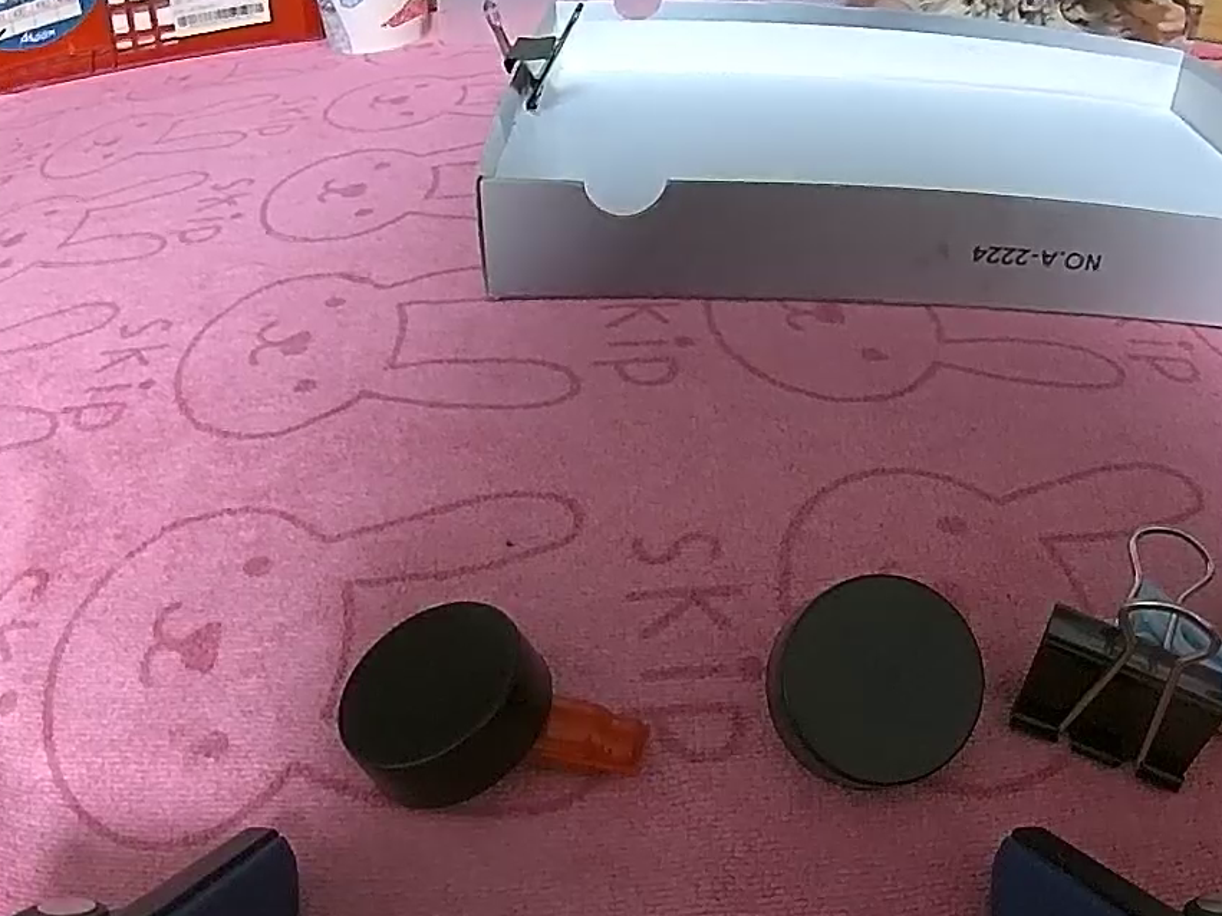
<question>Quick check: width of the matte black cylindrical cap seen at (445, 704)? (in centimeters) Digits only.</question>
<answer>3.2</answer>
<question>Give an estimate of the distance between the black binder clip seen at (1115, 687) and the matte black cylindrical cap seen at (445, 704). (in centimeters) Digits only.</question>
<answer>10.5</answer>
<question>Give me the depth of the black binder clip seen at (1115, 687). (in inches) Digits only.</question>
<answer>6.2</answer>
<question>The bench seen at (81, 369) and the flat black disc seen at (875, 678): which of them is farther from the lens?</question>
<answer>bench</answer>
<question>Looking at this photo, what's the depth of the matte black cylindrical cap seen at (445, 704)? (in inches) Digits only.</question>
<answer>6.3</answer>
